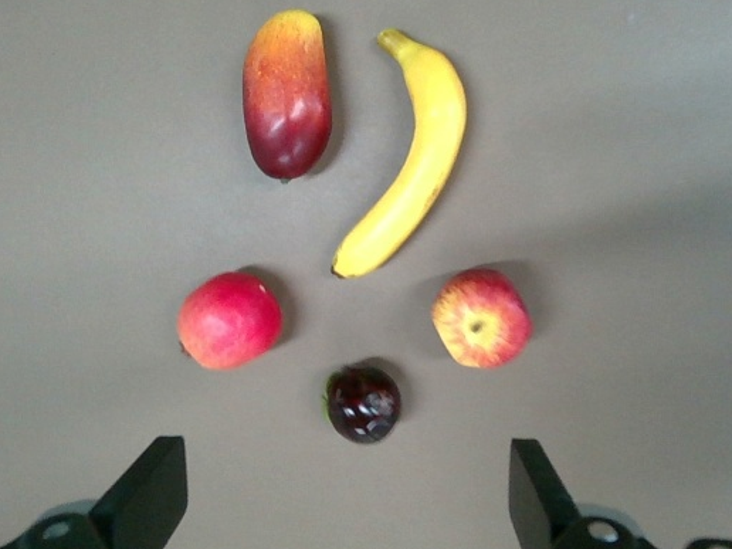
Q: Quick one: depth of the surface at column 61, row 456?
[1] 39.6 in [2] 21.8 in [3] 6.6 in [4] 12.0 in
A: 2
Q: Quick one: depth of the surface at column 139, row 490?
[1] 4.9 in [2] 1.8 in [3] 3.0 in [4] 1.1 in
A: 1
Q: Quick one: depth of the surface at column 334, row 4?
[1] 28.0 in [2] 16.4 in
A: 2
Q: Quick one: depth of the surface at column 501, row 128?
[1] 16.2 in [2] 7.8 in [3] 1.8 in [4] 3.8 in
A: 1
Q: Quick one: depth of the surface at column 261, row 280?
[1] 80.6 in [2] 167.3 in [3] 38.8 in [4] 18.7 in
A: 4
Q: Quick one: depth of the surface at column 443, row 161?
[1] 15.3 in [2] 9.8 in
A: 1
